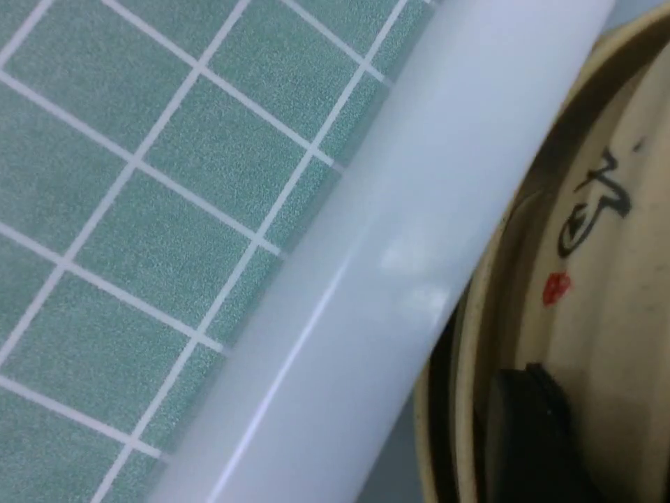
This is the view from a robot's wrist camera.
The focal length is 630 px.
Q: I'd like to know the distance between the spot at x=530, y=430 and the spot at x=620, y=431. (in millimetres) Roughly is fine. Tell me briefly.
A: Just about 13mm.
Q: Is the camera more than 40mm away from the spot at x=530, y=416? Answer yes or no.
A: yes
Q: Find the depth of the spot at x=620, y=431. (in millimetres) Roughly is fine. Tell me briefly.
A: Its depth is about 90mm.
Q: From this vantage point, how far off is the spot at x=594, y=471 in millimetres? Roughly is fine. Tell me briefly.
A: It's about 92mm away.
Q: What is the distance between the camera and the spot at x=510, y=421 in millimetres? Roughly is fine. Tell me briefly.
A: I'd estimate 95mm.
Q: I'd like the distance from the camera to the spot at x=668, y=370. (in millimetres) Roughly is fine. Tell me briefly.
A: The spot at x=668, y=370 sits about 86mm away.
